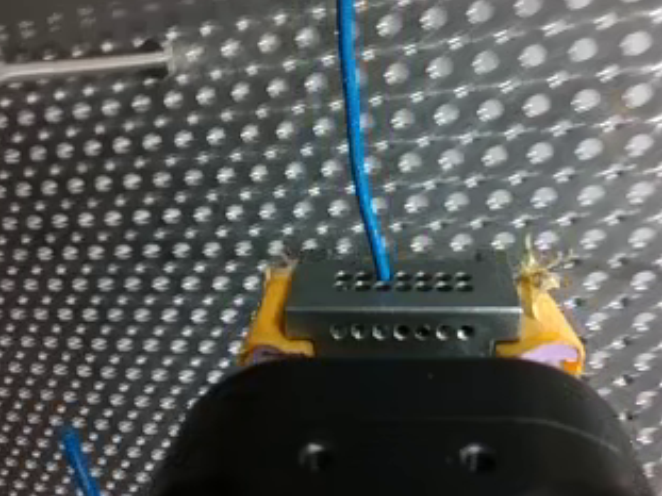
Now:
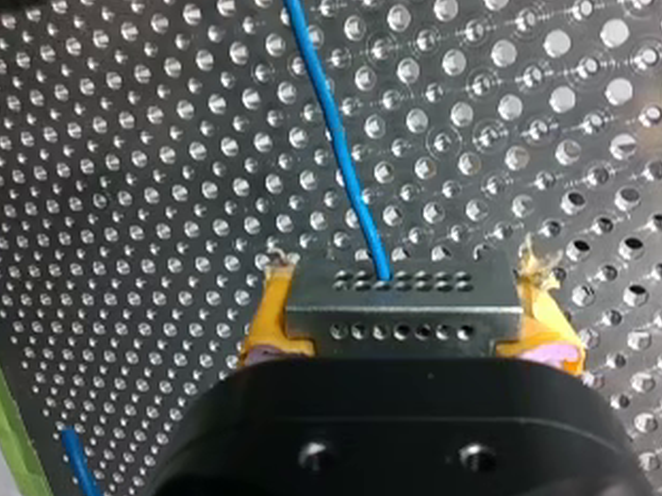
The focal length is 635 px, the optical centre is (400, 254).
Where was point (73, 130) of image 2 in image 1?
out of view
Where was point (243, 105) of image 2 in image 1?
[84, 317]
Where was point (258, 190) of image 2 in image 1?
[96, 374]
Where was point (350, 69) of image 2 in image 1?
[160, 307]
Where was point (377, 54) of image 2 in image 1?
[178, 300]
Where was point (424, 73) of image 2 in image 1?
[210, 318]
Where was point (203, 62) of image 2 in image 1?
[53, 284]
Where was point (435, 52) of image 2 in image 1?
[216, 306]
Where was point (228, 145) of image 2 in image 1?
[74, 340]
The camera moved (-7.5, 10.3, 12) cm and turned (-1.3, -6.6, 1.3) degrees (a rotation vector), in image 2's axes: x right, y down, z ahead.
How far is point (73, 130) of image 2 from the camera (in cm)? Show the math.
Match in image 1: out of view, so can't triangulate
Depth ≈ 35.2 cm
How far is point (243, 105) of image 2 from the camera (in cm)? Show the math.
Match in image 1: (84, 317)
Lens distortion: small
Without the rotation = (84, 317) rotated by (1.3, 6.6, -1.3) degrees = (172, 306)
Shift in y = 306 - 105 = 201 px
Pixels from centre = 306 - 254 = 52 px
Depth = (focal length * move down - pixels from centre * move ahead) / shift = (635 * 10.3 - 52 * 12) / 201 = (6540.5 - 624) / 201 = 5916.5 / 201 = 29.4 cm
